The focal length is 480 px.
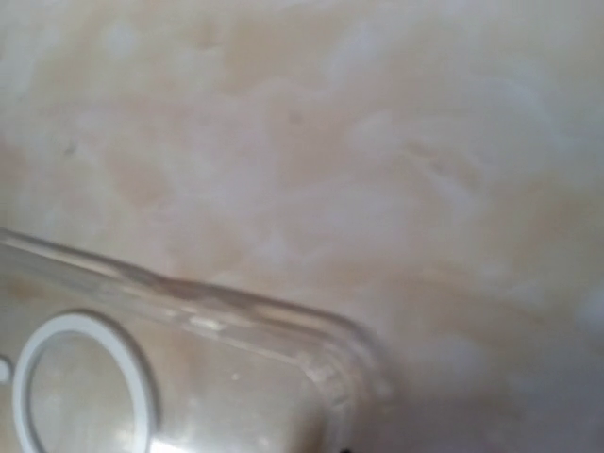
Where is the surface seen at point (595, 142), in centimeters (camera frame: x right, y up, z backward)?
(6.3, 1.8, -9.1)

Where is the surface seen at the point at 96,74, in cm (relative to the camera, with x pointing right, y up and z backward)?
(-6.3, 4.8, -14.1)

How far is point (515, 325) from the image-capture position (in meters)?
0.092

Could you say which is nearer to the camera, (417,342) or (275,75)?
(417,342)

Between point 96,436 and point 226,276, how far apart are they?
6.0 cm

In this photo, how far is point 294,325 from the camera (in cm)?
10.7

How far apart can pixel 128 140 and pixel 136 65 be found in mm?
24

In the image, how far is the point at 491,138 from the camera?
0.099m

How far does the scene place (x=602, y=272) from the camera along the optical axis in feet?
0.286

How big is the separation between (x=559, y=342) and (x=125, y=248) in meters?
0.108

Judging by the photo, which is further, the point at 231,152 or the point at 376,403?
the point at 231,152

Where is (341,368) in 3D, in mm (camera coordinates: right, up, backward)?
(10, -31, -103)

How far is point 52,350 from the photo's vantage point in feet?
0.430

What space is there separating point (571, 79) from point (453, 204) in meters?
0.039

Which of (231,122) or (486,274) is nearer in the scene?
(486,274)

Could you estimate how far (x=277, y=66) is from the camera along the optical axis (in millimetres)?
119

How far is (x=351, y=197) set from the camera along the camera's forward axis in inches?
4.23

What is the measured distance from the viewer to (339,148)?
0.110m

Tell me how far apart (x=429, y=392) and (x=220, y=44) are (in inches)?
4.02

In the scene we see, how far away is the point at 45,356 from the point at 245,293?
7.0 centimetres

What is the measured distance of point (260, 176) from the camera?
0.116 metres
